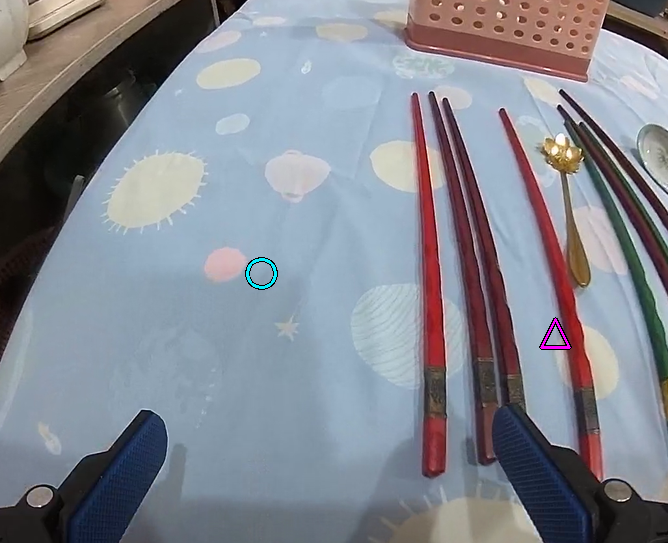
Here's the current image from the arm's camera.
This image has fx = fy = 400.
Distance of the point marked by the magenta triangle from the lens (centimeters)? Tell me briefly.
15.3 cm.
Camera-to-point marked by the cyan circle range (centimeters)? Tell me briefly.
Estimated at 17.4 cm.
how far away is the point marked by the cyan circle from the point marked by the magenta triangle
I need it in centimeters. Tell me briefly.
They're about 13.2 cm apart.
